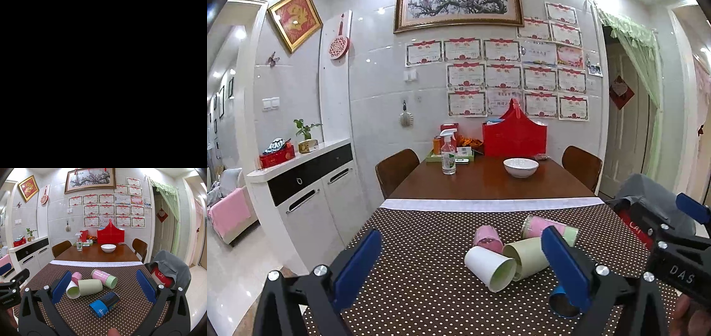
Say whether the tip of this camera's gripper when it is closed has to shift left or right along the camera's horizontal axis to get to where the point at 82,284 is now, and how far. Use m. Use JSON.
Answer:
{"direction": "left", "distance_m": 0.098}

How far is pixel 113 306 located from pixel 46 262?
163.5 centimetres

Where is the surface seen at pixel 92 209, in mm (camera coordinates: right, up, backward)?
(-193, 658, -1253)

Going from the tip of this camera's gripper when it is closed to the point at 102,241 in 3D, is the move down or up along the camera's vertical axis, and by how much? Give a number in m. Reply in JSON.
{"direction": "up", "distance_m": 0.134}

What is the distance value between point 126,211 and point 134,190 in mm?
461

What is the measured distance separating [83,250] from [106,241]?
43.5cm

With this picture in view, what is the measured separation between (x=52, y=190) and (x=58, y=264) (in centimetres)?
160.9

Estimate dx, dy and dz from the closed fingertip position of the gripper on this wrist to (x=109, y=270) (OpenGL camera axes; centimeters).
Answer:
(3.4, -11.9, -40.5)

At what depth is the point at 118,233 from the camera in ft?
3.826

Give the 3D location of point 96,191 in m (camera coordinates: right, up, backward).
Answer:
(-0.125, 0.995, -1.141)

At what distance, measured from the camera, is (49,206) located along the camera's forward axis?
3.983 ft

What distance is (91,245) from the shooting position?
1.101m

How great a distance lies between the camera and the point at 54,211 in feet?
4.104

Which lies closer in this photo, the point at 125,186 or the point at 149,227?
the point at 125,186

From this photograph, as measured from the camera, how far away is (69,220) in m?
1.313

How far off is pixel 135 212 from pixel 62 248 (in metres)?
1.321

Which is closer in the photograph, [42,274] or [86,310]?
[86,310]

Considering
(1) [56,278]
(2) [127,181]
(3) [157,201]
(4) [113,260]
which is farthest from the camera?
(3) [157,201]

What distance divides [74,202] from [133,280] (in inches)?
57.88

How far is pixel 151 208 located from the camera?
118.1 centimetres

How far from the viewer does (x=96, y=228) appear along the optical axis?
1.353 meters

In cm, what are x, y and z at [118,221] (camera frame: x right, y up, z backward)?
(24.2, 45.3, -130.5)

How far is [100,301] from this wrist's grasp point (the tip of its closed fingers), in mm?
188

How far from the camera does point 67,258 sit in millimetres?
735

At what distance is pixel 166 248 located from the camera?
1708mm

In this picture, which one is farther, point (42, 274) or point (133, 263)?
point (133, 263)

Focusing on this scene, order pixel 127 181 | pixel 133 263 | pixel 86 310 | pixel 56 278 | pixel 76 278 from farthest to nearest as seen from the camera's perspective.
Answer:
pixel 127 181, pixel 133 263, pixel 56 278, pixel 76 278, pixel 86 310
